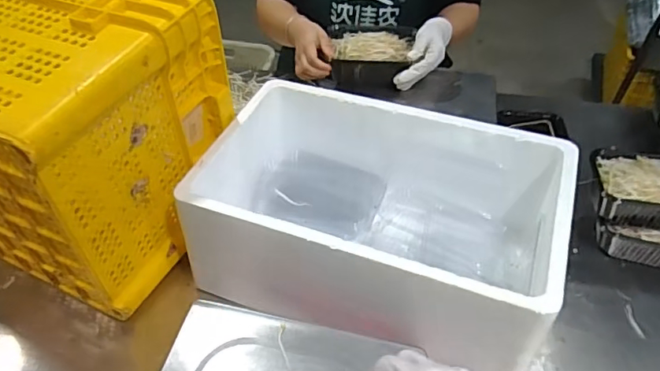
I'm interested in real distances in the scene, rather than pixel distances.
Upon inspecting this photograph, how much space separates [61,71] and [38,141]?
0.11 meters

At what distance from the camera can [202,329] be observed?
63.3cm

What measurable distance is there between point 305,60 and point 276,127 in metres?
0.18

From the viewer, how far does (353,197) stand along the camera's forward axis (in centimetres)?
88.9

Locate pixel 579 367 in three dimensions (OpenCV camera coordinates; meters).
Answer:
(0.330, 0.243, 0.727)

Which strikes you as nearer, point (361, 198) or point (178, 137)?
point (178, 137)

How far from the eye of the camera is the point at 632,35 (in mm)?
2196

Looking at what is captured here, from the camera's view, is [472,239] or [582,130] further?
[582,130]

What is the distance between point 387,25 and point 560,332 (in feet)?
2.24

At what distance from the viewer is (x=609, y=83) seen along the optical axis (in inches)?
88.97

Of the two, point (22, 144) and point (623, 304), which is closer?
point (22, 144)

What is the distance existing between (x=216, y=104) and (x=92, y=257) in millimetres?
286

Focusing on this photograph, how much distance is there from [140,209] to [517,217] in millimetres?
560

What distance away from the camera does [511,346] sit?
62.6 centimetres

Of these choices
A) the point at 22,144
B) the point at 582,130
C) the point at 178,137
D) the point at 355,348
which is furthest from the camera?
the point at 582,130

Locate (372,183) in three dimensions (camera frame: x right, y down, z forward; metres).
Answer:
(0.069, -0.002, 0.895)

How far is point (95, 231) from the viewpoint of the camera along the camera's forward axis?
2.137 ft

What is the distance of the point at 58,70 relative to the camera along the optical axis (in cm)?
58.3

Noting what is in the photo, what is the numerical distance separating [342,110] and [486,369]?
1.422ft

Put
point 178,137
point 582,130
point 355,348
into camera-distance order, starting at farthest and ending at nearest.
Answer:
point 582,130 → point 178,137 → point 355,348

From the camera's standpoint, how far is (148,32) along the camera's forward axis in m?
0.62

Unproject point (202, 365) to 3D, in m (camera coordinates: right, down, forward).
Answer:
(-0.149, 0.211, 0.599)

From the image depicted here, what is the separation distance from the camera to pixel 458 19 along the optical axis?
1.11 meters
